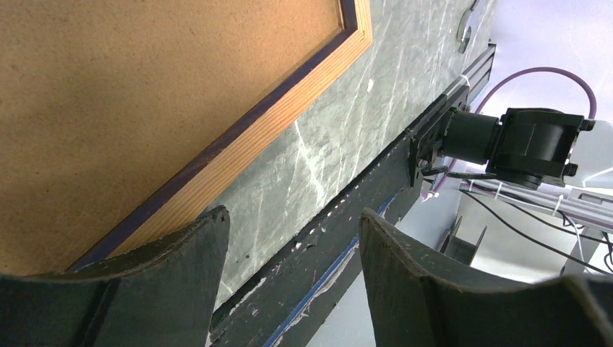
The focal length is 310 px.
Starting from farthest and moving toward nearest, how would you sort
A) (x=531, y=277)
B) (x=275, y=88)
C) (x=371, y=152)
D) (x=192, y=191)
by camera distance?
(x=531, y=277) → (x=371, y=152) → (x=275, y=88) → (x=192, y=191)

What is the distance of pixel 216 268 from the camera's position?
128mm

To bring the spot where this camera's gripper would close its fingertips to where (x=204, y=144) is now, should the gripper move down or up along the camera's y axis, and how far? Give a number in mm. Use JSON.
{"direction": "up", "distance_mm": 30}

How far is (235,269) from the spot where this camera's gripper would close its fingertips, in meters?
0.058

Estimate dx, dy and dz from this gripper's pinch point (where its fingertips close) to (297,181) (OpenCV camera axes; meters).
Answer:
(0.001, -0.014, 0.052)

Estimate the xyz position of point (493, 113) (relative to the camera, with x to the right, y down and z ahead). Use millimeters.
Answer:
(389, -129, 641)

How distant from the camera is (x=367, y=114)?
9.90 inches

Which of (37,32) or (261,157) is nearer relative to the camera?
(37,32)

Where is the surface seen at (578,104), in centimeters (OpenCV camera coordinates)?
(48.4, -12.6, 54.7)

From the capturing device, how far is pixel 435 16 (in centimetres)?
30.8

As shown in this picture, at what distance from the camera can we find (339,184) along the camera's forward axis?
0.816 ft

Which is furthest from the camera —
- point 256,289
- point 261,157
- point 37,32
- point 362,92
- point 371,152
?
point 371,152

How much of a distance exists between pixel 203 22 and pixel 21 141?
6.6 cm

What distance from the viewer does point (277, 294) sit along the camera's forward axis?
0.726ft

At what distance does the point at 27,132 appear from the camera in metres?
0.081

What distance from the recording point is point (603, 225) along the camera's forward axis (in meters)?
0.612

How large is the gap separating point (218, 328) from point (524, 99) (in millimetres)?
673

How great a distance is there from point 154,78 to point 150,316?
0.072m

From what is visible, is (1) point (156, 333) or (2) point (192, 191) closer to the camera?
(1) point (156, 333)

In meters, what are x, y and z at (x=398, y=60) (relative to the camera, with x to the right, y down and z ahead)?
(0.080, -0.100, 0.269)

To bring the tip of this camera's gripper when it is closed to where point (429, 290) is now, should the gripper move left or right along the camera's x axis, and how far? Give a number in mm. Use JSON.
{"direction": "right", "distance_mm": 31}

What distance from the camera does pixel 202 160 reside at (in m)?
0.123

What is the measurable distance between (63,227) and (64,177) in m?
0.016

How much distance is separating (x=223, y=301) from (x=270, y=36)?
143 mm

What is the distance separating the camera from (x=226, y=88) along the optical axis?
4.95 inches

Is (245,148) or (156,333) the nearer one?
(156,333)

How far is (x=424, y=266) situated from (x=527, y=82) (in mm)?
663
